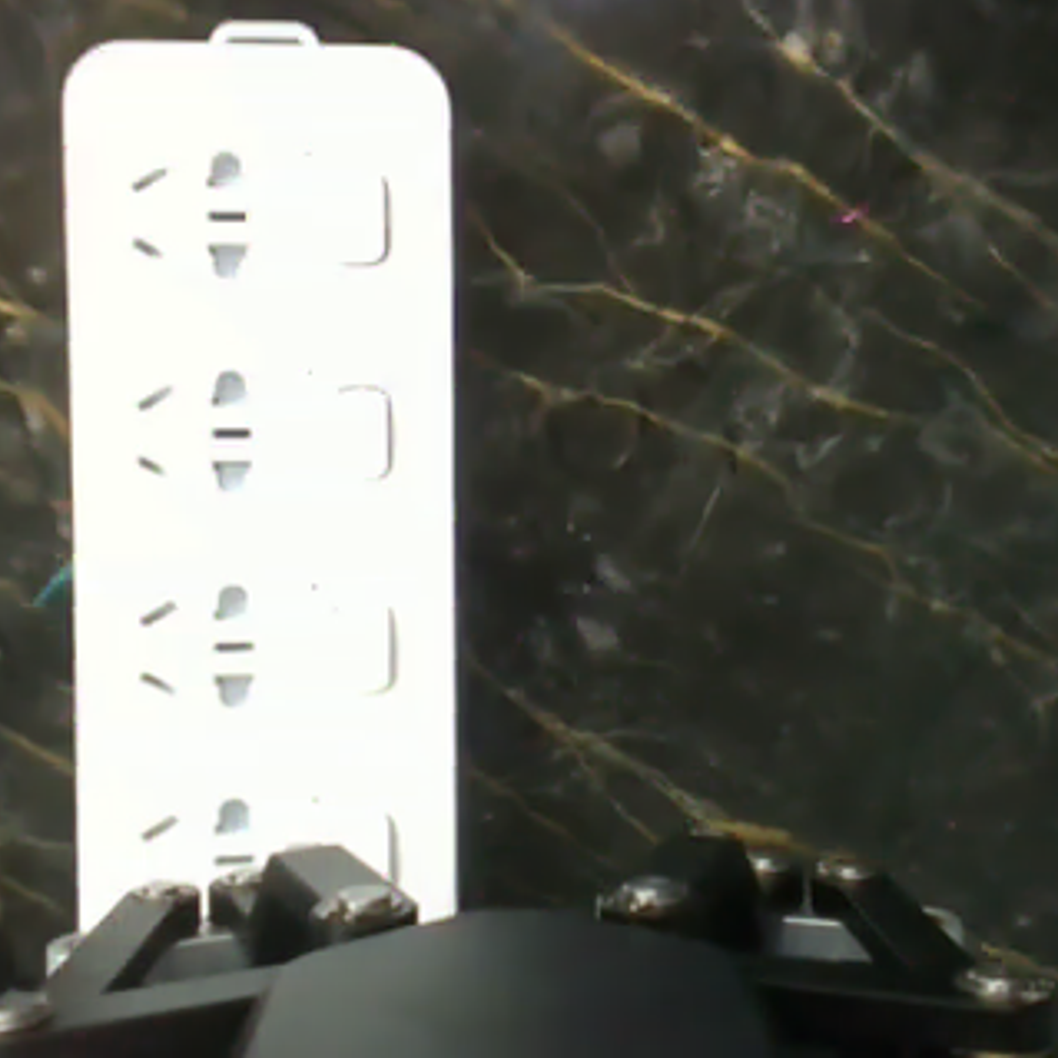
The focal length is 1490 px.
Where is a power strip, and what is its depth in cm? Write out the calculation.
Position in the image: (260, 462)
Opposite edges: (72, 482), (453, 475)
Size in pixels = √((453 - 72)² + (482 - 475)²) = 381 px
Actual size ≈ 7.3 cm
Depth = focal length · actual size / size in pixels = 1490 · 7.3 / 381 = 28.5 cm
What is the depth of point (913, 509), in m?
0.33
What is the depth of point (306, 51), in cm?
28.8
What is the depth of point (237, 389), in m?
0.29
